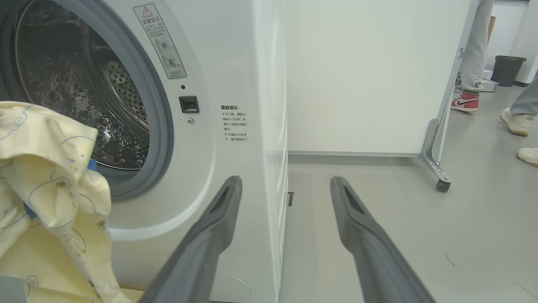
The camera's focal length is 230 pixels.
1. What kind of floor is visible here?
A smooth, pale grey floor
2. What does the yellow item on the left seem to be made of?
Soft patterned fabric
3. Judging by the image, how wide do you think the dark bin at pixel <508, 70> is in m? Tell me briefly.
In reality, the dark bin at pixel <508, 70> is 0.24 m wide.
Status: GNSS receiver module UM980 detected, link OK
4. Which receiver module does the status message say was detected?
UM980
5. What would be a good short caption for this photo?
Gripper beside a front-loading washing machine
